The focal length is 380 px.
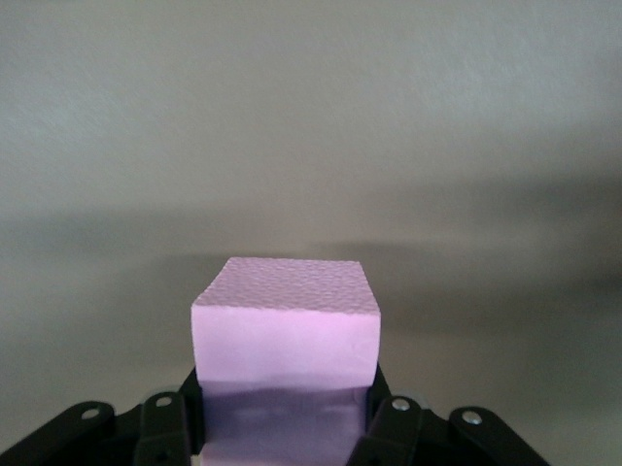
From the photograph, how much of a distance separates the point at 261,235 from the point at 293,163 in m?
0.052

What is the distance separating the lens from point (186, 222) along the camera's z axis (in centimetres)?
24.9

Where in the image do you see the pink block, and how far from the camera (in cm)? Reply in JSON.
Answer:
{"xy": [287, 326], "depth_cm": 11.9}

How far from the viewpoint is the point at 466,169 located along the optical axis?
245 mm

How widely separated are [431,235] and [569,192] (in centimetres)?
9.6

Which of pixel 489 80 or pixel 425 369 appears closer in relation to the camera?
pixel 489 80

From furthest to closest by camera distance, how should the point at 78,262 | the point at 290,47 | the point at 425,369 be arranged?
the point at 425,369 > the point at 78,262 > the point at 290,47

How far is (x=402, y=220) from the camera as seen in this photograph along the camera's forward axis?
251mm

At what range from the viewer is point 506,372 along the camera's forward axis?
0.912 ft

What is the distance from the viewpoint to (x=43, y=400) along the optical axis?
0.275 meters

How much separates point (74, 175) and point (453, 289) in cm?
26.4

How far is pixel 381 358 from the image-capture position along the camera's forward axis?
273mm

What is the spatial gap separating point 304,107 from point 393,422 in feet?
0.616

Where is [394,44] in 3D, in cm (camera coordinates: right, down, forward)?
(4.9, -11.7, 22.7)

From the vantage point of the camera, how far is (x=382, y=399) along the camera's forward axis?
0.121 metres

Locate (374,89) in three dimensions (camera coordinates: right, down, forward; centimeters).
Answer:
(3.8, -9.2, 23.3)

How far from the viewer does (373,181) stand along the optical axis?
245 millimetres

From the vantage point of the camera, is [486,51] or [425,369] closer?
[486,51]
